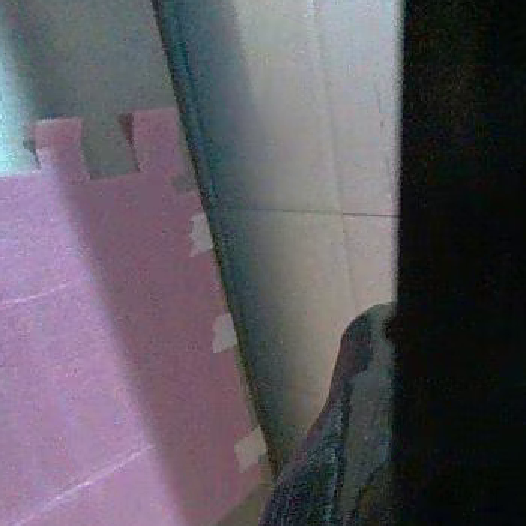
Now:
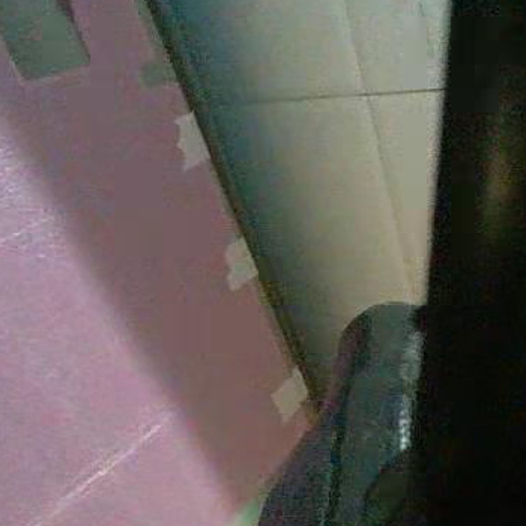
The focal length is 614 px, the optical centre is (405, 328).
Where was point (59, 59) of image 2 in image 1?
[116, 167]
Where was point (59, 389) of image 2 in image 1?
[69, 408]
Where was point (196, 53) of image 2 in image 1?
[214, 168]
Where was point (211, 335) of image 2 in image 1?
[192, 386]
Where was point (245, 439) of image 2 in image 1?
[207, 479]
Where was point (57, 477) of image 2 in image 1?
[54, 479]
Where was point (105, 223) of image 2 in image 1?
[127, 286]
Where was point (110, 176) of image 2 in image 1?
[136, 253]
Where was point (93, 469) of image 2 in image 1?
[82, 478]
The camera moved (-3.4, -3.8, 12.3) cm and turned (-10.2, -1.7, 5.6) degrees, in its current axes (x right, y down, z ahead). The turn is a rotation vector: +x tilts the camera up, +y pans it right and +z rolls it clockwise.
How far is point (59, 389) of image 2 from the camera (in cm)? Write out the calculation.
Match in image 1: (69, 408)
Lens distortion: small
With the camera's turn undone = (69, 408) rotated by (10.2, 1.7, -5.6) degrees = (100, 329)
Parallax in y = 329 - 389 = -60 px
Pixels from centre = 329 - 328 = 1 px
Depth = (focal length * move down - pixels from centre * move ahead) / parallax = (614 * (-3.8) - 1 * 12.3) / (-60) = (-2333.2 - 12.3) / (-60) = -2345.5 / (-60) = 39.1 cm
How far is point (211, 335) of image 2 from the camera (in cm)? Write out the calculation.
Match in image 1: (192, 386)
Lens distortion: small
With the camera's turn undone = (192, 386) rotated by (10.2, 1.7, -5.6) degrees = (214, 296)
Parallax in y = 296 - 335 = -39 px
Pixels from centre = 296 - 328 = -32 px
Depth = (focal length * move down - pixels from centre * move ahead) / parallax = (614 * (-3.8) - (-32) * 12.3) / (-39) = (-2333.2 - (-393.6)) / (-39) = -1939.6 / (-39) = 49.7 cm
